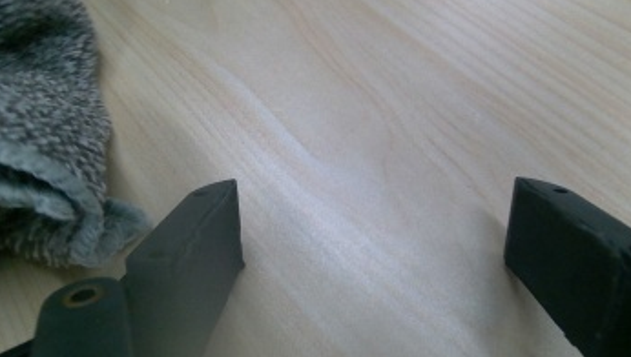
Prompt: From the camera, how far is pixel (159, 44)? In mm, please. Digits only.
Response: 151

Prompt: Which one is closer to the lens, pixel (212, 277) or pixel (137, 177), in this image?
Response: pixel (212, 277)

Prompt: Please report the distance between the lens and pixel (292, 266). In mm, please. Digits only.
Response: 104

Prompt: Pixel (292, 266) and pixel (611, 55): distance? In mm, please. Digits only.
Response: 133

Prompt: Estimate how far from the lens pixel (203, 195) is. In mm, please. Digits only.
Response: 82

